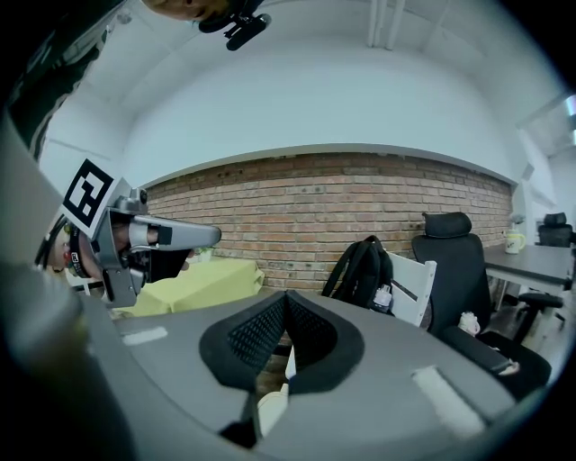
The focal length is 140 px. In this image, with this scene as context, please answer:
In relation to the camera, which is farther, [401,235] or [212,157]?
[212,157]

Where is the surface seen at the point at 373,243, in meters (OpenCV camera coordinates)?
(0.348, 0.074, 0.508)

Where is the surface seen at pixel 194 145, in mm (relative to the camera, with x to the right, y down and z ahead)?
(-742, -634, 856)

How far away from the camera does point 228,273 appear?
0.585 m

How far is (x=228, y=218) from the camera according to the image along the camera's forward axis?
0.921 meters

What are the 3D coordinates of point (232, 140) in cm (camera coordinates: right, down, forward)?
(-37.6, -57.3, 78.5)

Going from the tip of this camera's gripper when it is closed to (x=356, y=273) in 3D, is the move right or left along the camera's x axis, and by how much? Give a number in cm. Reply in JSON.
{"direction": "right", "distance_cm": 28.8}

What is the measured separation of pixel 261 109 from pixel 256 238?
34.83 inches

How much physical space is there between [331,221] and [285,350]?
3.257 feet

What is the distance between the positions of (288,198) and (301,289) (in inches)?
22.74

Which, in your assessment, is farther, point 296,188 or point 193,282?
point 296,188

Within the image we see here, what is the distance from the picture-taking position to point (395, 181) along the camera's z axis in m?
0.709

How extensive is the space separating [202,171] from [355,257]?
124.6cm

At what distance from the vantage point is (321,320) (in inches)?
2.64

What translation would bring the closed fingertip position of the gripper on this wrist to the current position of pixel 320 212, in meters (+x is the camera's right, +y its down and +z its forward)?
(0.198, -0.135, 0.692)

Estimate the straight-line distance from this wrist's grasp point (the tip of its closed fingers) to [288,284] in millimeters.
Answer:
784

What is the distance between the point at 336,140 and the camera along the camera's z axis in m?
0.661

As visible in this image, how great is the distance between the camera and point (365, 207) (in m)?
0.747

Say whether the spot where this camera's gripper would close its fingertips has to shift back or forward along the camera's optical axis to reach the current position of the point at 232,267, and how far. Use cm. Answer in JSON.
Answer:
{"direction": "forward", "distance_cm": 56.9}

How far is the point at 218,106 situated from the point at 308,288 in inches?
60.68

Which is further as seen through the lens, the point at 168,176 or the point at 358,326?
the point at 168,176

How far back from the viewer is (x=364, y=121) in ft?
2.062

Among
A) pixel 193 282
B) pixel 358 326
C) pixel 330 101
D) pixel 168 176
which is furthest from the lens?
pixel 168 176

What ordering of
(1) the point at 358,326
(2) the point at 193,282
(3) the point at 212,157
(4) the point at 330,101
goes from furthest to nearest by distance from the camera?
(3) the point at 212,157, (4) the point at 330,101, (2) the point at 193,282, (1) the point at 358,326

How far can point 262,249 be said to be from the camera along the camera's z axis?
862 millimetres

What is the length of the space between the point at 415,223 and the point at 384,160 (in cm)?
44.7

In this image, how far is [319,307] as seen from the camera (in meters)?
0.078
